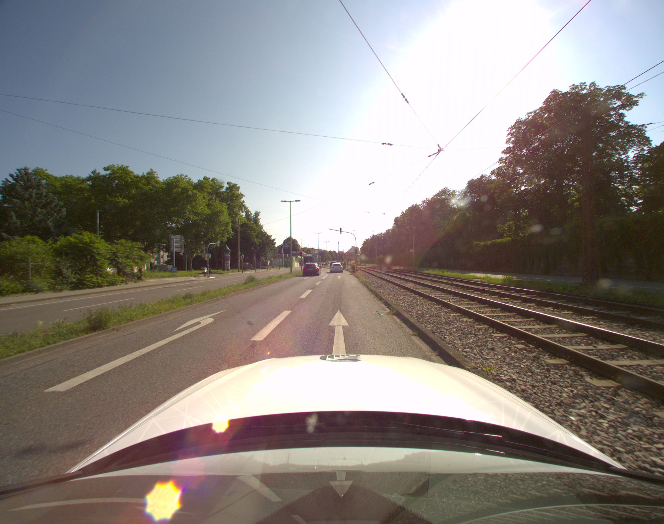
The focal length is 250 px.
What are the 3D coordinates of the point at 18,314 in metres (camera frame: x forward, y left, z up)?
(9.25, 11.86, -1.97)

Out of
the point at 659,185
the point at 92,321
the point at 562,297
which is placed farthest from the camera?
the point at 659,185

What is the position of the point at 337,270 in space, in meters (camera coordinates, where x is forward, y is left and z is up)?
(34.25, -0.15, -1.36)

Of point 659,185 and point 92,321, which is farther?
point 659,185

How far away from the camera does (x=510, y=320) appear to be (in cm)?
632

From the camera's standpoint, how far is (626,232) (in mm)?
12479

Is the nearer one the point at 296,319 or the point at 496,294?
the point at 296,319

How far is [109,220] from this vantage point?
46.5 m

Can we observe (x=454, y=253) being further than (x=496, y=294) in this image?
Yes

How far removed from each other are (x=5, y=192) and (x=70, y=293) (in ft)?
133

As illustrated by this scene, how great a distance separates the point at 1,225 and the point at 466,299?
53725 millimetres

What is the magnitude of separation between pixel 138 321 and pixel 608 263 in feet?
69.9

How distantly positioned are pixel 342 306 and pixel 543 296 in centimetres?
799

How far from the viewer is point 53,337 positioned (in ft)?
16.7

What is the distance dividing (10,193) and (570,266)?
59340 millimetres

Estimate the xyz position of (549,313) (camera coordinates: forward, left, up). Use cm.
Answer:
(704, -603, -147)

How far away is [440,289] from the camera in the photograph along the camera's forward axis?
12.4m

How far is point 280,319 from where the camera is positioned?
6940mm

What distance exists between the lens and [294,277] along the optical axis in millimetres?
26841

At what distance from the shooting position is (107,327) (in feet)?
18.5

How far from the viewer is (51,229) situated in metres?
32.2

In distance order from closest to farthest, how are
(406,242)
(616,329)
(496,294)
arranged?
(616,329) < (496,294) < (406,242)

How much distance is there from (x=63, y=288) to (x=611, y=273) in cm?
3222
